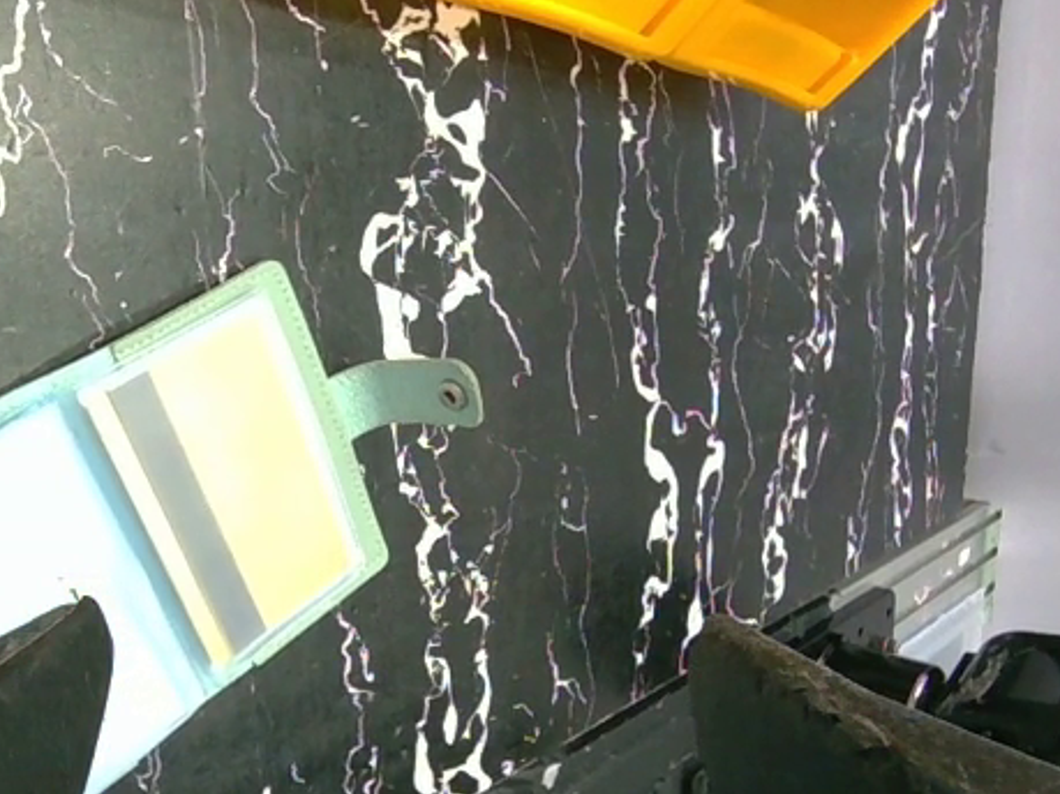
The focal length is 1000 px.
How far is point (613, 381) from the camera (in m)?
0.40
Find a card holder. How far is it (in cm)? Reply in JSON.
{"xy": [142, 488], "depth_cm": 25.8}
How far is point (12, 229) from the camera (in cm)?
23.3
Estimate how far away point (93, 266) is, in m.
0.25
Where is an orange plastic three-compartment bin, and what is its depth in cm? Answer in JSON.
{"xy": [774, 15], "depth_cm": 35.5}
